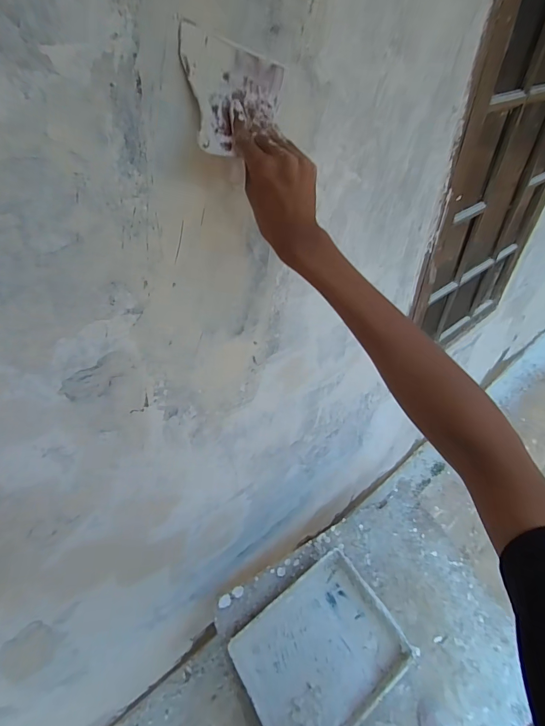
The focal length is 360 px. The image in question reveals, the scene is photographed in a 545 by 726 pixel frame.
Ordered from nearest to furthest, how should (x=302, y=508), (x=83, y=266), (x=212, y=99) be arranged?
1. (x=212, y=99)
2. (x=83, y=266)
3. (x=302, y=508)

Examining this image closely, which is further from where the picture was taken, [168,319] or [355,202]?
[355,202]

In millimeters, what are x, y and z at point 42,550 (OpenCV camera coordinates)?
(-347, 281, 575)

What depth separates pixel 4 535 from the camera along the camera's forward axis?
519mm

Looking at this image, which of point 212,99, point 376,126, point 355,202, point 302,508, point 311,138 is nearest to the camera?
point 212,99

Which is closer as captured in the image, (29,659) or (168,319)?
(168,319)

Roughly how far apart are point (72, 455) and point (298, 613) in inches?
30.75

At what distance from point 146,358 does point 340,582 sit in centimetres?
90.2

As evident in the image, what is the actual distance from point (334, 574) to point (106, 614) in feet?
1.896

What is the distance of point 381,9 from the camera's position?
386mm

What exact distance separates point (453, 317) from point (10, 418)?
1.201 metres

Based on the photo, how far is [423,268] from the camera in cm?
82.7

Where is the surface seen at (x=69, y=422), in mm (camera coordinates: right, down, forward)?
(-258, 74, 471)

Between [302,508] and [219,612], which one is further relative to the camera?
[302,508]

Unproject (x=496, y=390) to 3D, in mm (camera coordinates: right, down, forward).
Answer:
(1276, 150, 2030)

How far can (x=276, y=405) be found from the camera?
743mm

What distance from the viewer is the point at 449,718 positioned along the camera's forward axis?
0.892m

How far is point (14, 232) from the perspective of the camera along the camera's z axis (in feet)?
1.028

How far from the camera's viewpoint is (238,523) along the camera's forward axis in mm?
968

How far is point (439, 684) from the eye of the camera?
3.026 feet

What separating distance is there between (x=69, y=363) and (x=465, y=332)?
1.294 meters

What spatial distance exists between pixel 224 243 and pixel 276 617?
37.83 inches

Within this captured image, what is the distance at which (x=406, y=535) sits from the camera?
1118 mm
